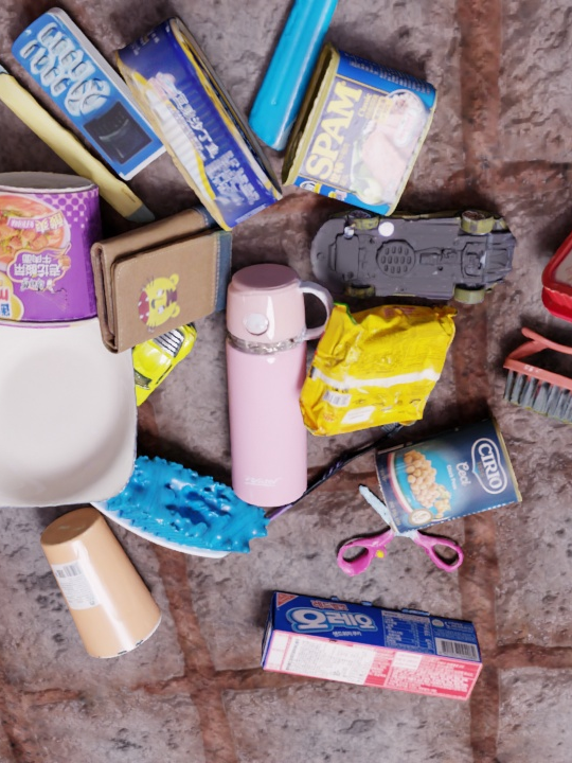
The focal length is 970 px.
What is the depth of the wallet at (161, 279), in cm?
72.8
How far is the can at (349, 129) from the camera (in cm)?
69.9
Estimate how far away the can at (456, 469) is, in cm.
83.2
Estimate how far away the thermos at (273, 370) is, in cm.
79.3
